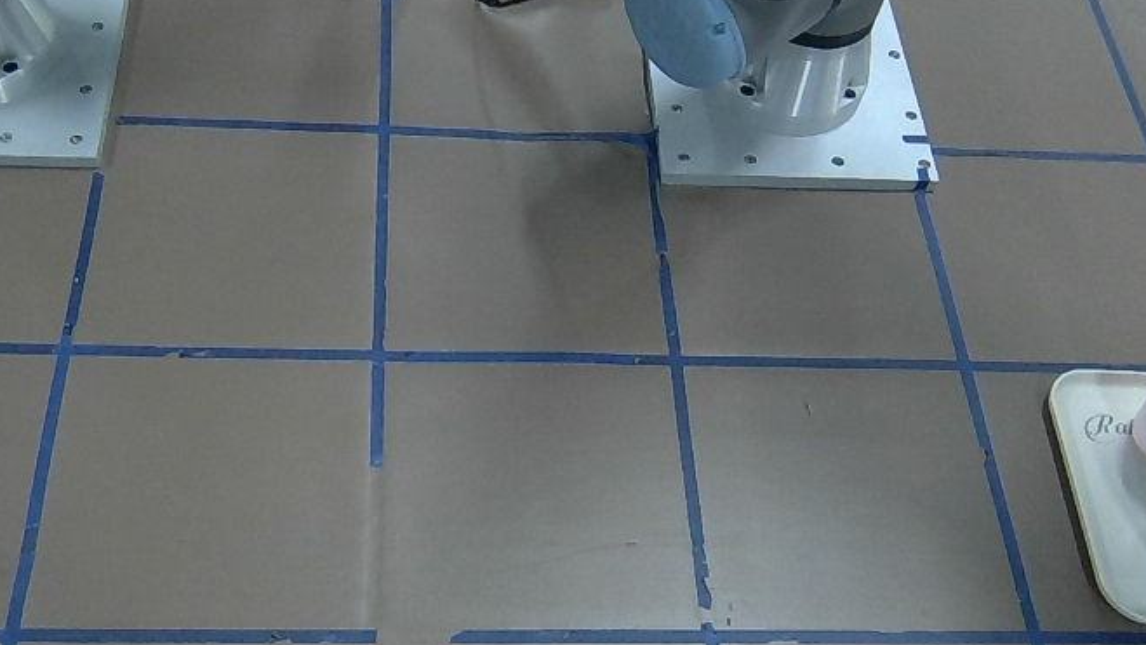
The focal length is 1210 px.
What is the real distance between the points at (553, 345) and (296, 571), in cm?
28.4
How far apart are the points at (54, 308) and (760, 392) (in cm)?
57.3
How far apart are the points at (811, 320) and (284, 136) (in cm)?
49.0
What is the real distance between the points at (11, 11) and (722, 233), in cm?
63.6
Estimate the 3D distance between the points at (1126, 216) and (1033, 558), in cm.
38.2
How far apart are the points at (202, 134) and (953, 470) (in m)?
0.698
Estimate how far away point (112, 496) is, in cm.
90.0
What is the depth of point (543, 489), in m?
0.912
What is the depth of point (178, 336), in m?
0.972
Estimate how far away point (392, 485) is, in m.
0.912
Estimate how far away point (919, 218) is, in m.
1.073
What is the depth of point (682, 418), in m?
0.956
